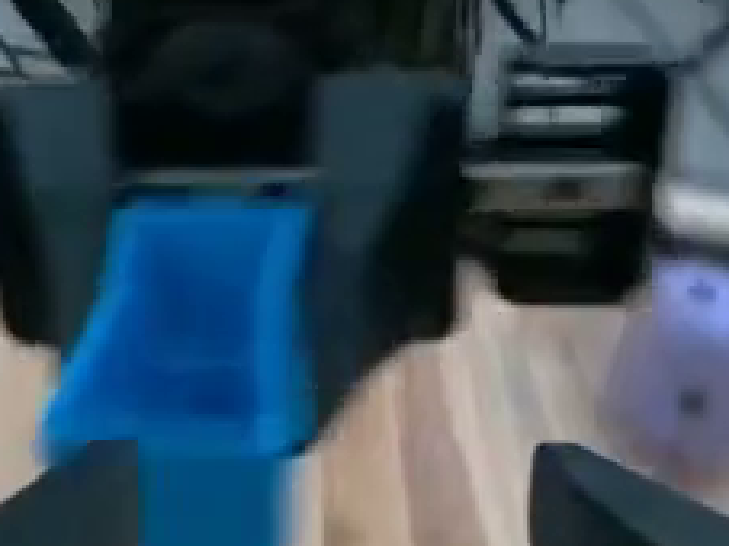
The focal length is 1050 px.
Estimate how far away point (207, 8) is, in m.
0.231
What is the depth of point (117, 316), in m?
0.166
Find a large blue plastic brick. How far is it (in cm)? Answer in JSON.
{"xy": [187, 377], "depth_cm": 16.4}
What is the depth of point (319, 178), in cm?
19.9
